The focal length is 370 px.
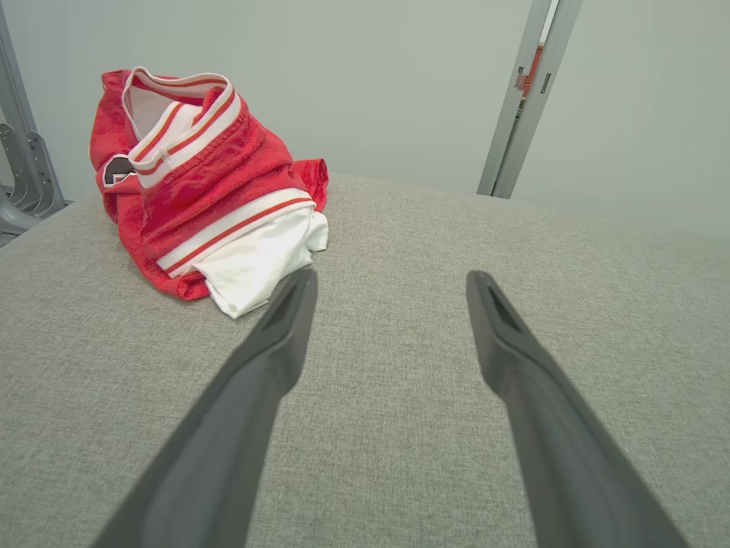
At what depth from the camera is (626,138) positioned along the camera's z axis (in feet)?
2.265

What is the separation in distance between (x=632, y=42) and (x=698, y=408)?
671mm

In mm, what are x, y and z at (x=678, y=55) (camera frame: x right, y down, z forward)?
(560, -391, 601)

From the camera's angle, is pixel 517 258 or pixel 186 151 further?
pixel 517 258

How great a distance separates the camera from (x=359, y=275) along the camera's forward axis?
0.293 m

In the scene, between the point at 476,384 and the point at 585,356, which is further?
the point at 585,356

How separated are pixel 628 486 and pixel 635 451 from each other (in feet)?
0.652

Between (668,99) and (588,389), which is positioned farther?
(668,99)

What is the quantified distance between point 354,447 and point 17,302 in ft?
0.807

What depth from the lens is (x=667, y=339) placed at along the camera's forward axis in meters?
0.269

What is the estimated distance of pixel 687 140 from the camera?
67.9cm

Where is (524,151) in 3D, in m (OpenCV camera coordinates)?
(0.325, -0.249, 0.730)

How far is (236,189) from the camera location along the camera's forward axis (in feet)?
0.851

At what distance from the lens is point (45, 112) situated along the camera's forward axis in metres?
0.782

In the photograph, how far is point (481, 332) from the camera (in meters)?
0.090

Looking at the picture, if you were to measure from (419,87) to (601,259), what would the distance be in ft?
1.598

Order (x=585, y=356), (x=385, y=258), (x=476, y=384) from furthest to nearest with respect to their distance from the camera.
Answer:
(x=385, y=258)
(x=585, y=356)
(x=476, y=384)

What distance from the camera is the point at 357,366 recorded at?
8.96 inches

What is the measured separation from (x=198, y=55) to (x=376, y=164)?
396mm

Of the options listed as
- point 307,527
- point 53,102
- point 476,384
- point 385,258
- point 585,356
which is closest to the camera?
point 307,527

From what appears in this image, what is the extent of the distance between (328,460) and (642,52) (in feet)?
2.697

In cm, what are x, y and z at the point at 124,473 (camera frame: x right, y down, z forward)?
(-11.2, 9.3, 17.5)

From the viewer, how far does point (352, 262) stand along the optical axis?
0.305 metres
